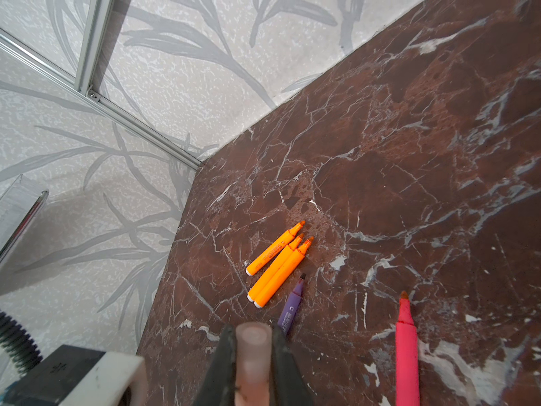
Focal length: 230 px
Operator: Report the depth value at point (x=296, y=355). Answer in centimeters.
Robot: approximately 26.8 centimeters
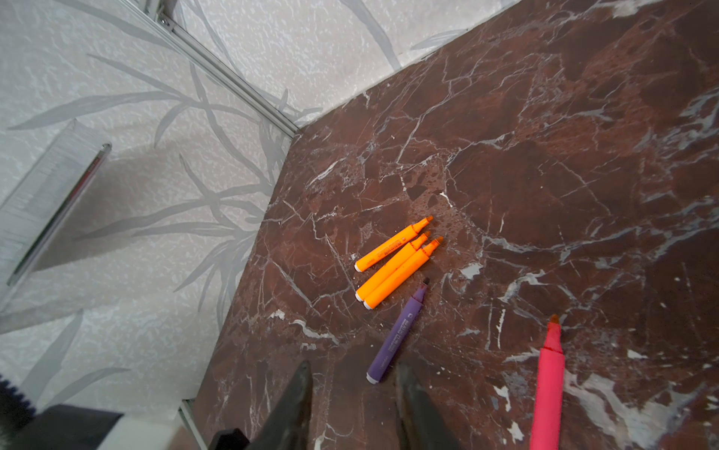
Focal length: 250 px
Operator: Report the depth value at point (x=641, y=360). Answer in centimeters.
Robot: approximately 16.6 centimeters
